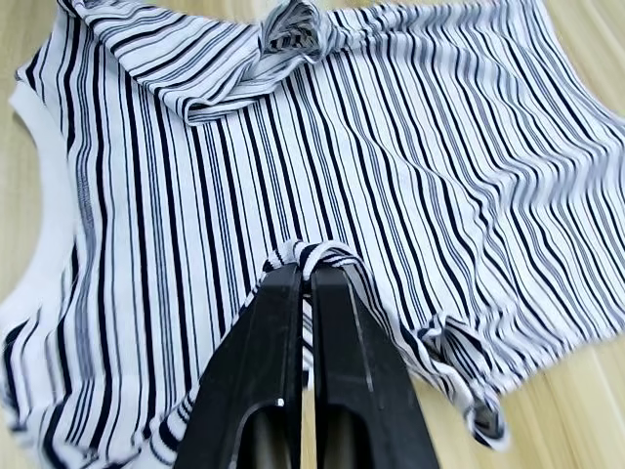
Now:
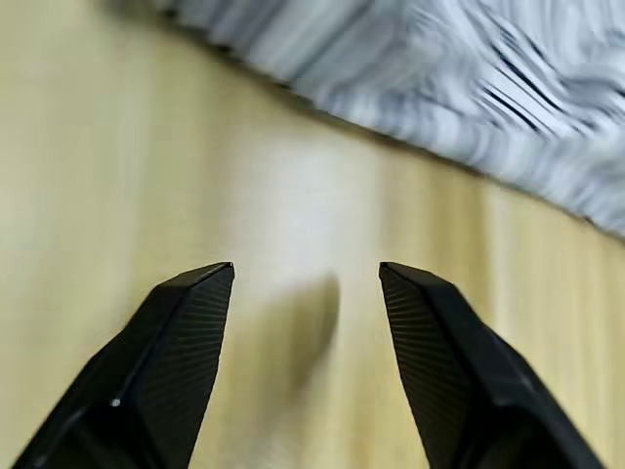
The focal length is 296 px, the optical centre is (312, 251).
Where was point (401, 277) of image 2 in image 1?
on the gripper
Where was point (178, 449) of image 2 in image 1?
on the gripper
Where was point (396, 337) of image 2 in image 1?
on the gripper
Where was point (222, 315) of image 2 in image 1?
on the gripper
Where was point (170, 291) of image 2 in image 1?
on the gripper
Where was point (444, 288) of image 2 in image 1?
on the gripper
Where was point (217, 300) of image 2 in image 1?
on the gripper
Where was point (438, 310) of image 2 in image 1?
on the gripper
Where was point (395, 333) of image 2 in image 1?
on the gripper
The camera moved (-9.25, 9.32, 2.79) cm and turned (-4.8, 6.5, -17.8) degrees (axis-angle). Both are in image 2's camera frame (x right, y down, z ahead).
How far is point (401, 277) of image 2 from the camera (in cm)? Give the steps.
Match in image 1: it moves with the camera, so can't triangulate
Depth by eye ≈ 8.0 cm
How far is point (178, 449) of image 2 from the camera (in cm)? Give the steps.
Match in image 1: it moves with the camera, so can't triangulate
Depth by eye ≈ 6.5 cm
